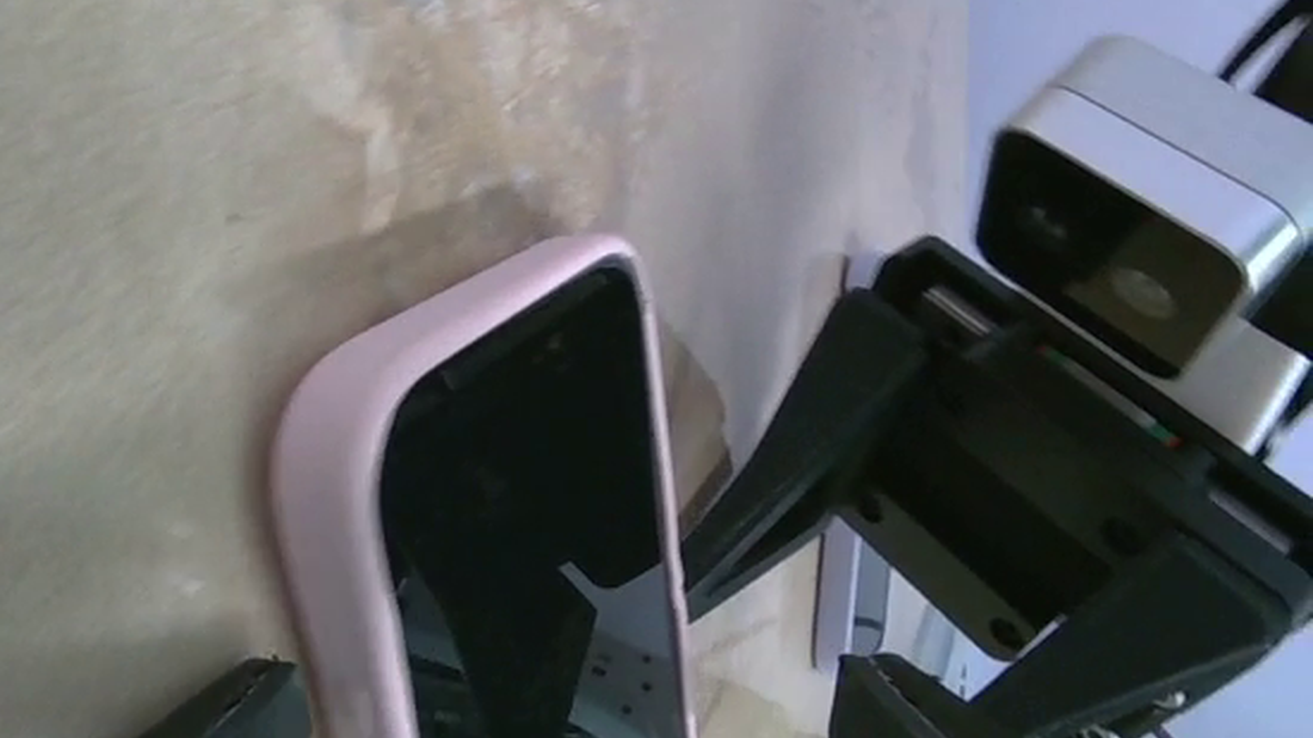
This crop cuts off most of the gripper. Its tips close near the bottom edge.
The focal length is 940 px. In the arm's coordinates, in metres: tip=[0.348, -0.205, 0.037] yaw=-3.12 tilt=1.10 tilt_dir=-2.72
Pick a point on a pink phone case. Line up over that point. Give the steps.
Pink phone case: pixel (328, 450)
Going straight down, the gripper lands at: (428, 680)
Offset right in the picture: about -0.010 m
Offset up in the picture: about 0.027 m
Picture right, in the arm's axes = (cos(yaw), sin(yaw)) = (cos(-3.12), sin(-3.12)) = (-1.000, -0.022)
Picture up, in the arm's axes = (-sin(yaw), cos(yaw)) = (0.022, -1.000)
Move = offset right * picture right + offset up * picture up = -0.010 * (-1.000, -0.022) + 0.027 * (0.022, -1.000) = (0.011, -0.027) m
New position = tip + move = (0.348, -0.205) + (0.011, -0.027) = (0.359, -0.232) m
Distance to move = sqrt(0.011^2 + (-0.027)^2) = 0.029 m
Already lined up (within 0.02 m)? 0.029 >= 0.02, so no
